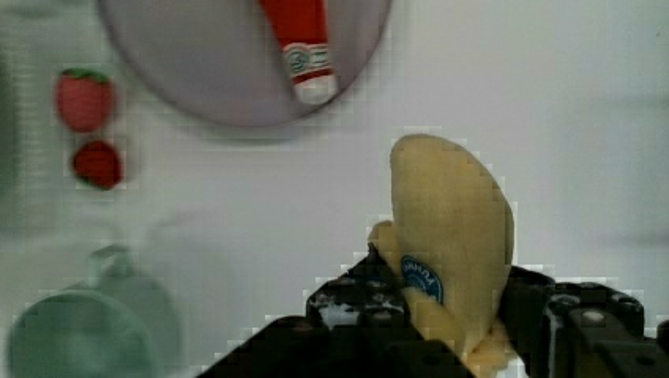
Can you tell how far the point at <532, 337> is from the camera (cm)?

14

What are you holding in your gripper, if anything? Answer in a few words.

A yellow toy banana

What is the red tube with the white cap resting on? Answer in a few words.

A grey plate

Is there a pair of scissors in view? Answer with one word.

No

